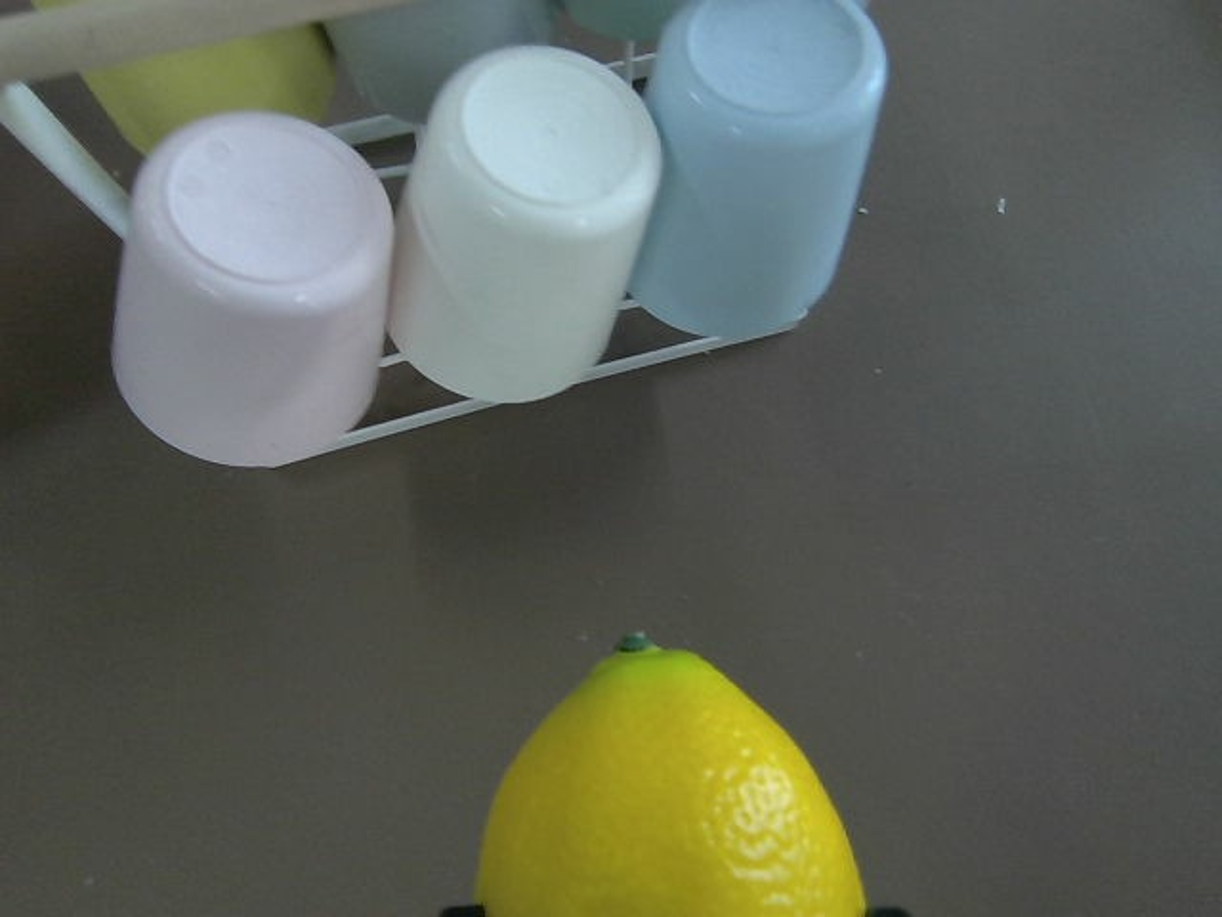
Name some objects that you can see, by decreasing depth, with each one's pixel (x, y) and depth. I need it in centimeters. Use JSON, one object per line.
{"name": "white plastic cup", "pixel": [398, 58], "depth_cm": 27.8}
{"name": "yellow plastic cup", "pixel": [291, 71], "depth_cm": 27.5}
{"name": "white plastic cup", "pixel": [764, 111], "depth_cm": 21.6}
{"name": "white plastic cup", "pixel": [527, 197], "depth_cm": 20.7}
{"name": "white plastic cup", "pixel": [254, 274], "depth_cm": 20.0}
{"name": "white wire cup rack", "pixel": [35, 46], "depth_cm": 19.5}

